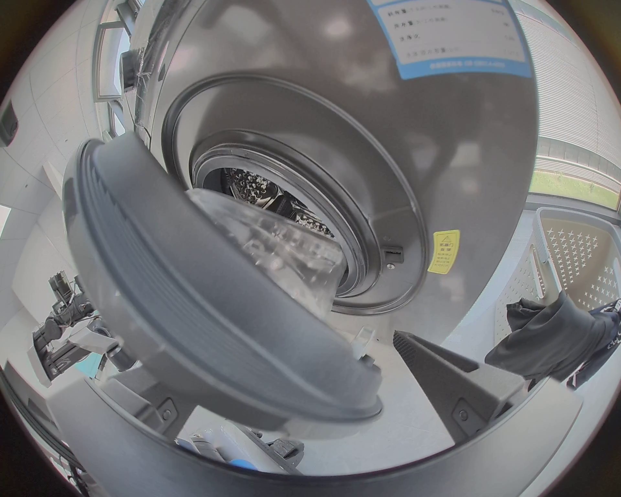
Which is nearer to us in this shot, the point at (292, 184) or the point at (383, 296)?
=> the point at (292, 184)
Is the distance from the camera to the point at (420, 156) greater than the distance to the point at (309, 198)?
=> no
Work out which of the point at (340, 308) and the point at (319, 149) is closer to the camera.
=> the point at (319, 149)
